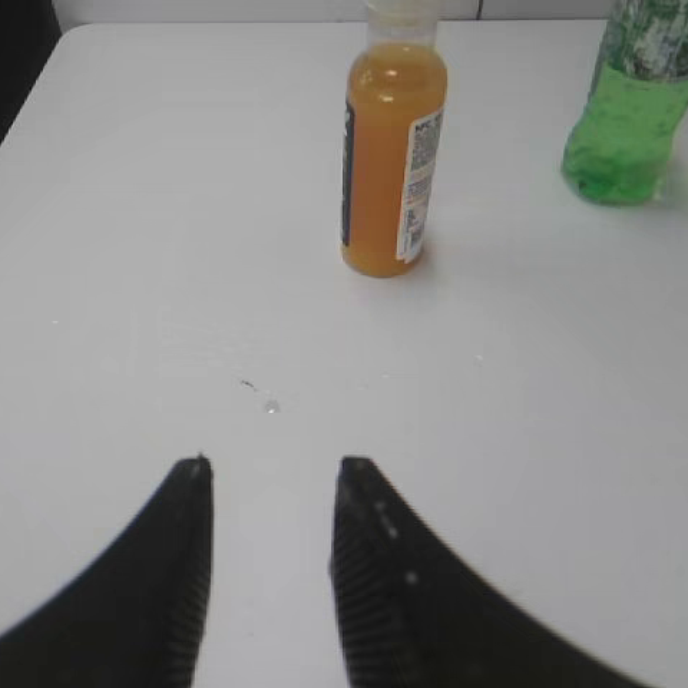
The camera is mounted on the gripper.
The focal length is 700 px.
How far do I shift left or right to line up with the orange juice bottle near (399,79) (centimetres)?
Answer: right: 6.5
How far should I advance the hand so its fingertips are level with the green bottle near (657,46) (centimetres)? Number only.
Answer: 31.3
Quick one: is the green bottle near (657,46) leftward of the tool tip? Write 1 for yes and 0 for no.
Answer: 0
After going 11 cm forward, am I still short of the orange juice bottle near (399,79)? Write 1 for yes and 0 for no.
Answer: 1
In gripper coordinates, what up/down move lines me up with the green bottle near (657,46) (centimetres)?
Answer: up: 7.8
